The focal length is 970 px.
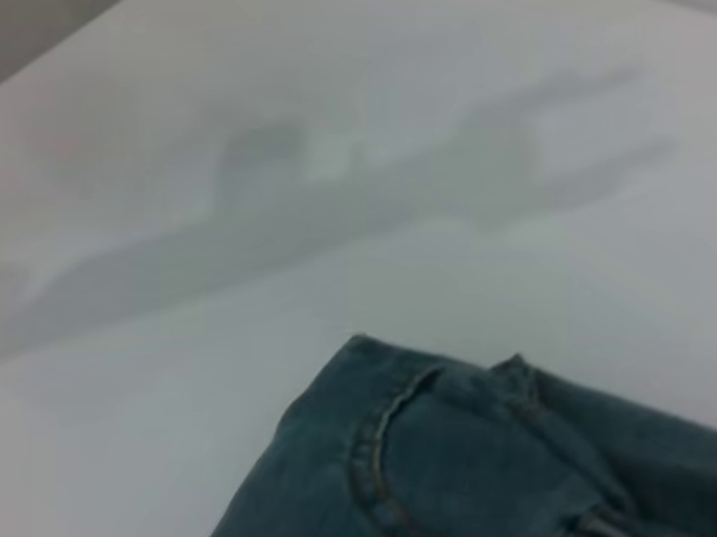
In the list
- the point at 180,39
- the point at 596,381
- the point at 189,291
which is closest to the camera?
the point at 596,381

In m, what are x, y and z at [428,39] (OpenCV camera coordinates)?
(0.039, -0.128, 0.555)

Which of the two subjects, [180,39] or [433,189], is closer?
[433,189]

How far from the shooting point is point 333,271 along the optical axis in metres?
0.451

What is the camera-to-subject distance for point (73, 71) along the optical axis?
699 mm

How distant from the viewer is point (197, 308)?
470mm

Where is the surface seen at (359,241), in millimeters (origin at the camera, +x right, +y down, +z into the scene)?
(0, -13, 459)

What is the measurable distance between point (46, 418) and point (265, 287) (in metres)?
0.118

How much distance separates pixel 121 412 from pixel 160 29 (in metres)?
0.343

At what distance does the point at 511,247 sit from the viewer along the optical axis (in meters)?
0.418

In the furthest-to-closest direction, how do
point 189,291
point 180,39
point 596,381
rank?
point 180,39 → point 189,291 → point 596,381

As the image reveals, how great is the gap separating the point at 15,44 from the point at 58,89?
1.947 feet

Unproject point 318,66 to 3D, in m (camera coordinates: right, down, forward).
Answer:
(-0.023, -0.118, 0.580)

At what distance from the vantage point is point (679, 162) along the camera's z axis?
41.6 cm

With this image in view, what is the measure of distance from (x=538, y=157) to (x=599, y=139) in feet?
0.092

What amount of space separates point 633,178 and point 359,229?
12.8 centimetres

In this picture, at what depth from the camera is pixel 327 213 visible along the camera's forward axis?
0.483 meters

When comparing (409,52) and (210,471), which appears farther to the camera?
(409,52)

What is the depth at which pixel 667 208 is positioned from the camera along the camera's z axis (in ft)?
1.312

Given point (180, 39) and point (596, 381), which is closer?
point (596, 381)

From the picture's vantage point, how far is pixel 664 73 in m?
0.458

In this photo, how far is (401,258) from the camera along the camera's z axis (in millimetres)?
440

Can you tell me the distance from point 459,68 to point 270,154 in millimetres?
111
